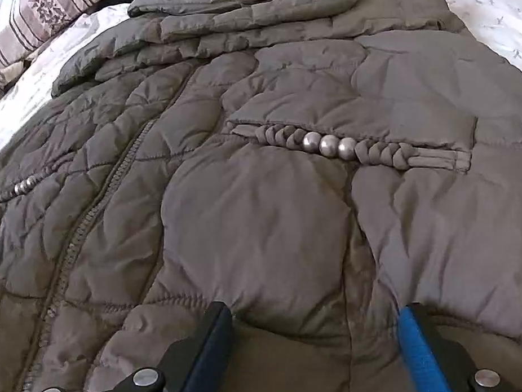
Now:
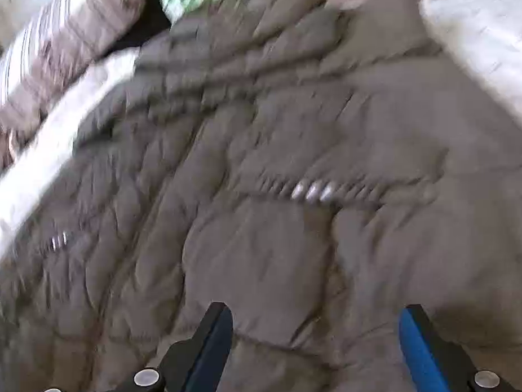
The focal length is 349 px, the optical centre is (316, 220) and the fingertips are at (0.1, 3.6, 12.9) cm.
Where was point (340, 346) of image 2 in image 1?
[364, 335]
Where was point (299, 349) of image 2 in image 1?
[312, 337]
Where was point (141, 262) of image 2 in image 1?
[110, 211]
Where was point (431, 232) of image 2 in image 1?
[473, 205]
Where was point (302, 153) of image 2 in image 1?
[313, 104]
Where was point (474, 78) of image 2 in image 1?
[501, 56]
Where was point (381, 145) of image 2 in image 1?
[404, 104]
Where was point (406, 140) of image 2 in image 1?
[432, 103]
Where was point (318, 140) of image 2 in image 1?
[331, 93]
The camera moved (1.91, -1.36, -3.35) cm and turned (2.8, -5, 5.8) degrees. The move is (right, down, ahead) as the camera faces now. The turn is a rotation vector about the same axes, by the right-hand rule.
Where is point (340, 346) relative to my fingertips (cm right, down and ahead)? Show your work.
Match in image 1: (364, 335)
Lens distortion: small
Without the rotation = (364, 335) rotated by (-2.8, 5, -5.8) degrees = (409, 349)
Parallax in x = 409 - 340 = 69 px
Pixels from centre = 409 - 316 = 93 px
Depth = (focal length * move right - pixels from centre * move ahead) / parallax = (349 * 1.91 - 93 * (-3.35)) / 69 = (666.59 - (-311.55)) / 69 = 978.14 / 69 = 14.2 cm
Right of the camera ~ 1.0 cm
Down from the camera ~ 5.4 cm
From the fingertips = (right, down, depth) - fingertips = (1.0, 5.4, 14.2) - (0.1, 3.6, 12.9) = (0.9, 1.8, 1.3) cm
Between the fingers? no
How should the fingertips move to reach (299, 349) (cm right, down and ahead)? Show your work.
Match in image 1: (312, 337)
Lens distortion: small
Without the rotation = (312, 337) rotated by (-2.8, 5, -5.8) degrees = (356, 355)
Parallax in x = 356 - 299 = 57 px
Pixels from centre = 356 - 316 = 40 px
Depth = (focal length * move right - pixels from centre * move ahead) / parallax = (349 * 1.91 - 40 * (-3.35)) / 57 = (666.59 - (-134)) / 57 = 800.59 / 57 = 14.0 cm
Right of the camera ~ -0.7 cm
Down from the camera ~ 5.5 cm
From the fingertips = (right, down, depth) - fingertips = (-0.7, 5.5, 14.0) - (0.1, 3.6, 12.9) = (-0.8, 1.9, 1.1) cm
Between the fingers? no
